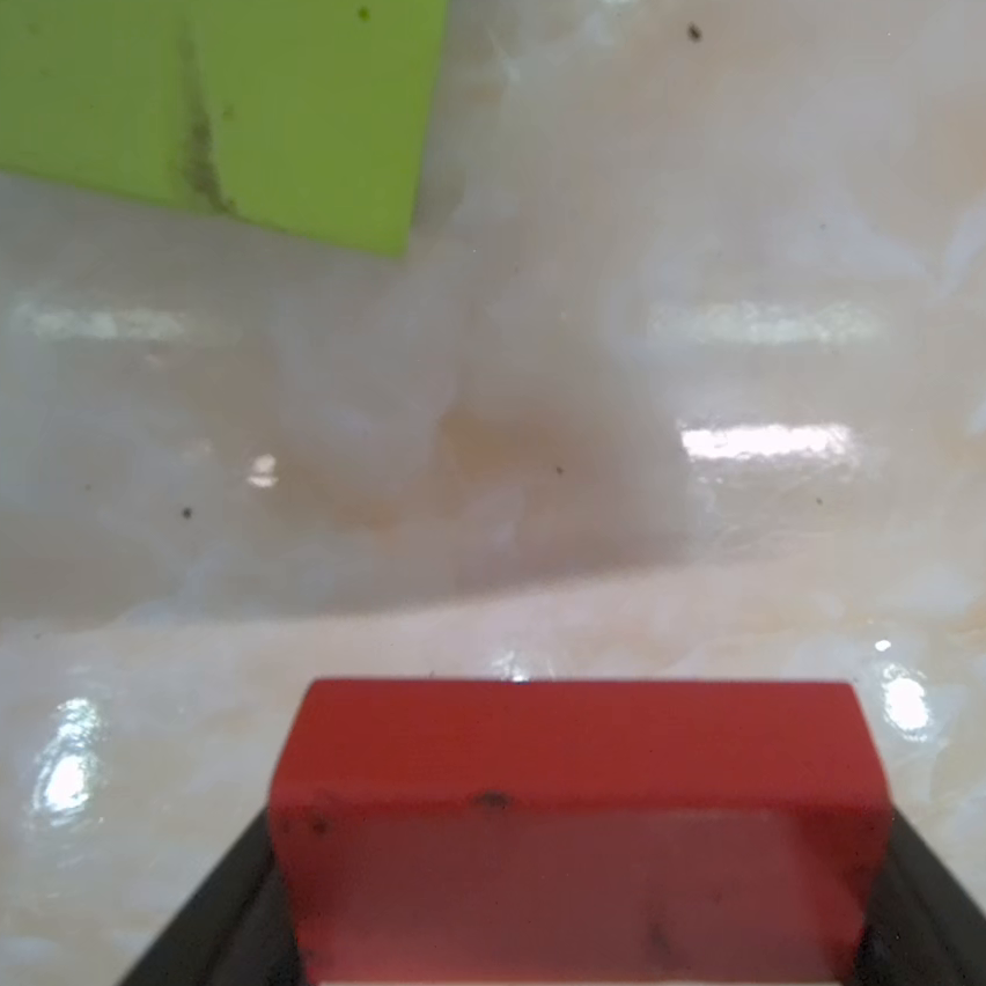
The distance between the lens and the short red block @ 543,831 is 7.5 centimetres.
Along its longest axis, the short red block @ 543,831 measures 6.0 centimetres.
